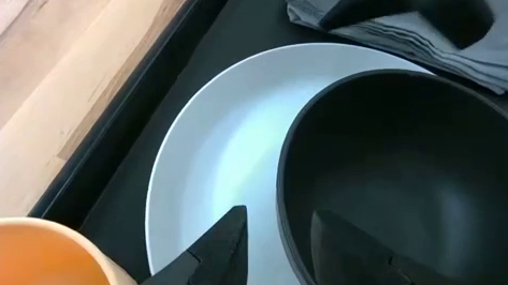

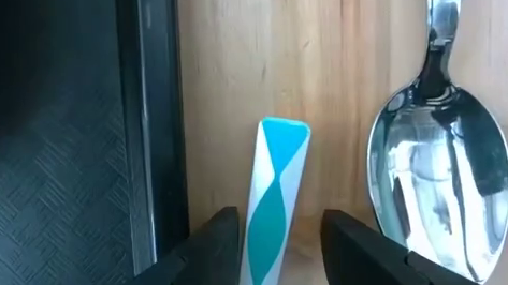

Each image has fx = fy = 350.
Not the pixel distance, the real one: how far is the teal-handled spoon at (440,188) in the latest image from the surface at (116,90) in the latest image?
9.6 cm
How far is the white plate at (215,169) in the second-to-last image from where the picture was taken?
23.3 cm
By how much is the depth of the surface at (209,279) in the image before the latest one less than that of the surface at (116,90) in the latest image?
3.9 cm
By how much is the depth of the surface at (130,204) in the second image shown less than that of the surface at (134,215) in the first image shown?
11.7 cm
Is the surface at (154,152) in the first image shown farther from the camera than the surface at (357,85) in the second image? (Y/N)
Y
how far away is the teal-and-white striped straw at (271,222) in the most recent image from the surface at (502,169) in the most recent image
6.6 cm
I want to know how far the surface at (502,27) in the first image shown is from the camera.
31.0 cm
